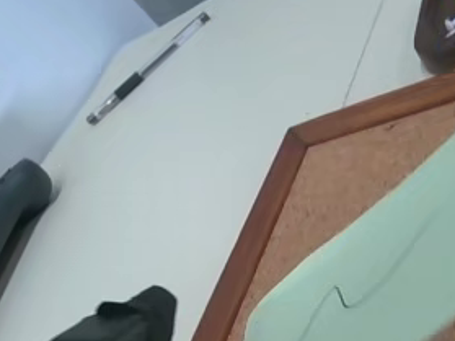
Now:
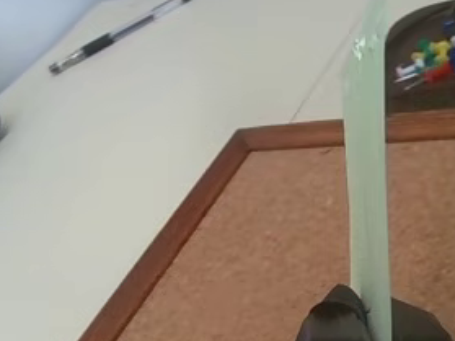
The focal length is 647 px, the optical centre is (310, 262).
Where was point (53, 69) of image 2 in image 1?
[90, 119]
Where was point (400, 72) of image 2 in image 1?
[450, 25]
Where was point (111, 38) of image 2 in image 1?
[140, 76]
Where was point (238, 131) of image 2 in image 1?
[290, 130]
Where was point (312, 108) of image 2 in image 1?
[361, 88]
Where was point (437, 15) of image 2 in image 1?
out of view
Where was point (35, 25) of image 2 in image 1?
[65, 82]
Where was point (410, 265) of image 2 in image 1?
out of view
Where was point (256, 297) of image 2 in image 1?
hidden
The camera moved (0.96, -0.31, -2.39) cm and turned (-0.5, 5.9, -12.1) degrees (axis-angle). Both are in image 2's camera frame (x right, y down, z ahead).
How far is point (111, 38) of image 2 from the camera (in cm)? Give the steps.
In image 1: (140, 76)
Lens distortion: small
Corrected for the turn = (140, 76) rotated by (0.5, -5.9, 12.1) degrees = (112, 25)
Parallax in y = 25 - 38 = -13 px
Pixels from centre = 25 - 262 = -237 px
Depth = (focal length * move down - pixels from centre * move ahead) / parallax = (647 * (-0.31) - (-237) * (-2.39)) / (-13) = (-200.57 - 566.43) / (-13) = -767 / (-13) = 59.0 cm
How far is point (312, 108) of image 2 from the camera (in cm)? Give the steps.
In image 1: (361, 88)
Lens distortion: small
Corrected for the turn = (361, 88) rotated by (0.5, -5.9, 12.1) degrees = (331, 91)
Parallax in x = 331 - 312 = 19 px
Pixels from centre = 331 - 310 = 21 px
Depth = (focal length * move right - pixels from centre * move ahead) / parallax = (647 * 0.96 - 21 * (-2.39)) / 19 = (621.12 - (-50.19)) / 19 = 671.31 / 19 = 35.3 cm
